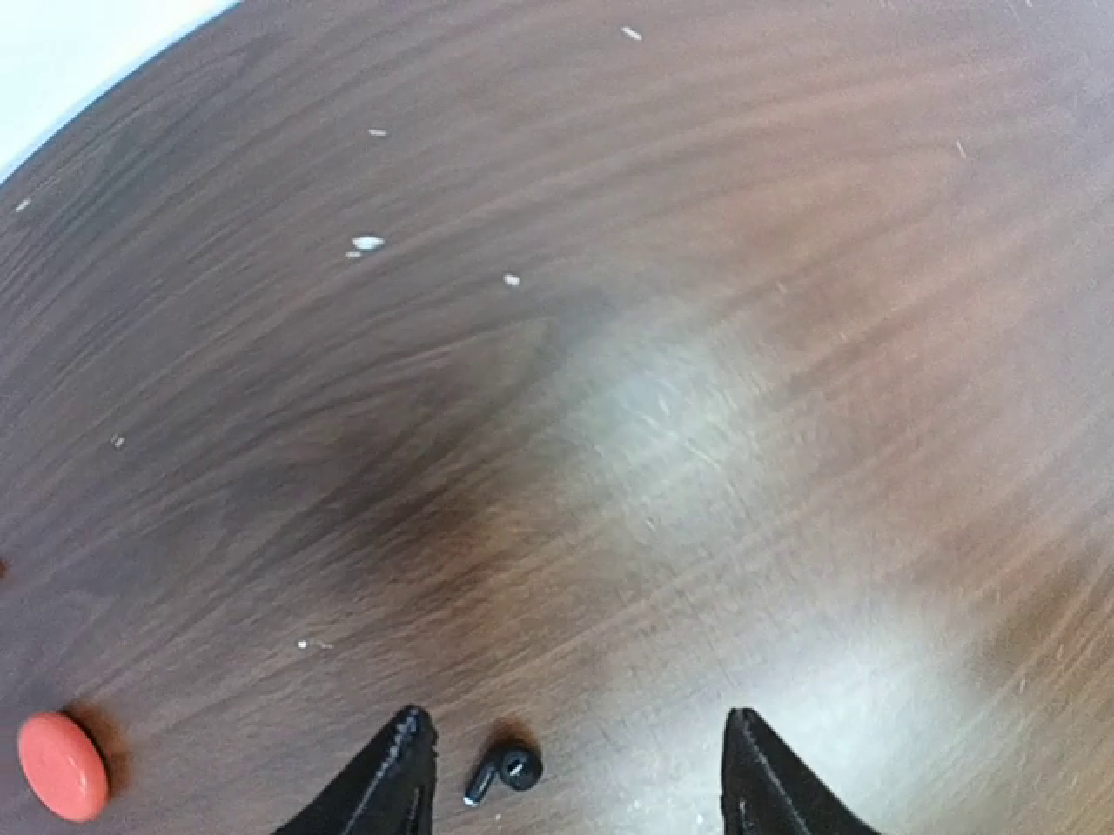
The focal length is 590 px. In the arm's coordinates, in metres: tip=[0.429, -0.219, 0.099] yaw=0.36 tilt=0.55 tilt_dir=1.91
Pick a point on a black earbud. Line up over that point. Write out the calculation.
Black earbud: pixel (509, 761)
Going straight down, the gripper lands at: (574, 634)
Offset right in the image: about -0.022 m
Offset up in the image: about -0.043 m
Image right, in the arm's axes = (cos(yaw), sin(yaw)) = (cos(0.36), sin(0.36)) = (0.936, 0.352)
Image up, in the arm's axes = (-sin(yaw), cos(yaw)) = (-0.352, 0.936)
Move = offset right * image right + offset up * image up = -0.022 * (0.936, 0.352) + (-0.043) * (-0.352, 0.936) = (-0.005, -0.048) m
Goal = tip + move = (0.429, -0.219) + (-0.005, -0.048) = (0.424, -0.267) m
Distance to move = sqrt((-0.005)^2 + (-0.048)^2) = 0.048 m
Lined up already (within 0.02 m)? 0.048 >= 0.02, so no
